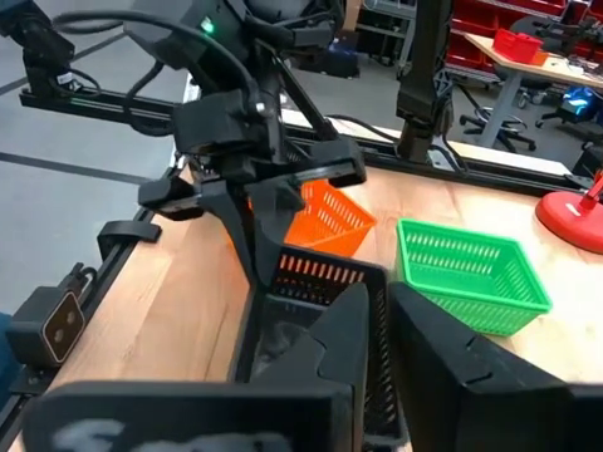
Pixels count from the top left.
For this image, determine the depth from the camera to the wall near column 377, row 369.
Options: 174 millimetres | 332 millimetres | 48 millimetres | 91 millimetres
332 millimetres
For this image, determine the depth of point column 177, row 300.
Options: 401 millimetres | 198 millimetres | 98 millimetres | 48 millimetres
401 millimetres
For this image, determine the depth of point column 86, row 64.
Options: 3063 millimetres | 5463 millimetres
3063 millimetres
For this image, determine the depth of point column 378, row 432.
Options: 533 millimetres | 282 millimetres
282 millimetres
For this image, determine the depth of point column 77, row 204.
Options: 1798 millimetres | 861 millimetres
1798 millimetres
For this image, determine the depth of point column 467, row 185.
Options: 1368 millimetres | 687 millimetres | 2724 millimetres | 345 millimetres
687 millimetres
